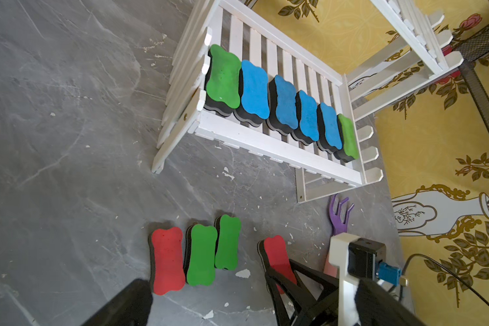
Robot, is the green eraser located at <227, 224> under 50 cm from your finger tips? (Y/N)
Y.
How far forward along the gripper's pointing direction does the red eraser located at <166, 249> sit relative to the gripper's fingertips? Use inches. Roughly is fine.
Approx. 5 in.
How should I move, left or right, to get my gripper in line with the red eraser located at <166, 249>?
Left.
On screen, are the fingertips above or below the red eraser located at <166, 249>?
Below.
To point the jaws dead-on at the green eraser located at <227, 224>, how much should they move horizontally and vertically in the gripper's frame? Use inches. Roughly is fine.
1 in left; 5 in down.
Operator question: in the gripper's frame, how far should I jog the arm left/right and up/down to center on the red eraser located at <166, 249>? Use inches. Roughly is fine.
4 in left; 5 in down.
